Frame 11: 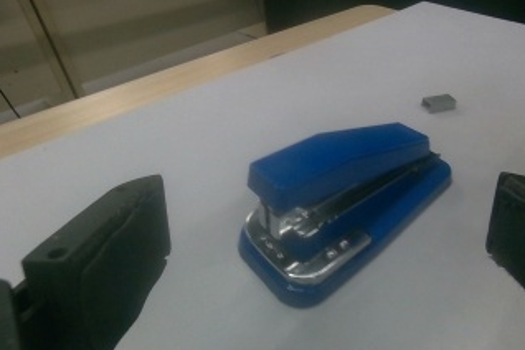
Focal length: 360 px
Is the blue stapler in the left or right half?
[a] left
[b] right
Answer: b
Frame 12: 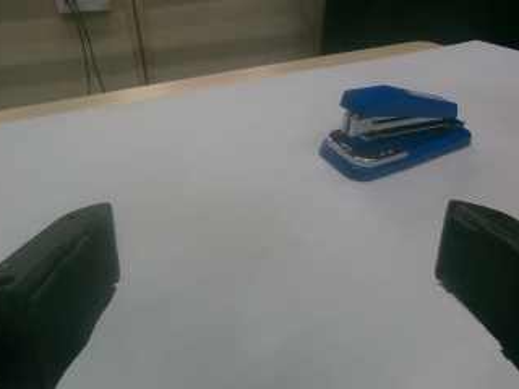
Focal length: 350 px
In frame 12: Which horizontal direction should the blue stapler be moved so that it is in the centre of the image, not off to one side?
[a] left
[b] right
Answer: a
